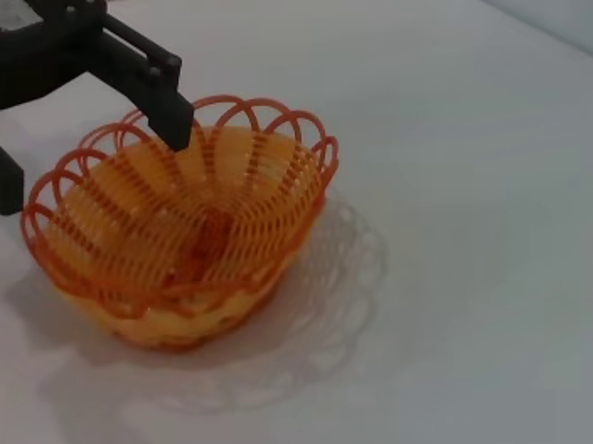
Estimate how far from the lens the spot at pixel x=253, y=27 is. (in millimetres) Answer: approximately 755 millimeters
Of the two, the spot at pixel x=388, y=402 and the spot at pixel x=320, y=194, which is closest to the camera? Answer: the spot at pixel x=388, y=402
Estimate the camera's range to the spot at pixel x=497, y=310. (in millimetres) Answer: approximately 425 millimeters
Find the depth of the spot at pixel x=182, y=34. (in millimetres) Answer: approximately 745 millimeters
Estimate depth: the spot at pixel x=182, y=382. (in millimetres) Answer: approximately 393 millimeters
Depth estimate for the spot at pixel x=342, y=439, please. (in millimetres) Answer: approximately 360 millimeters
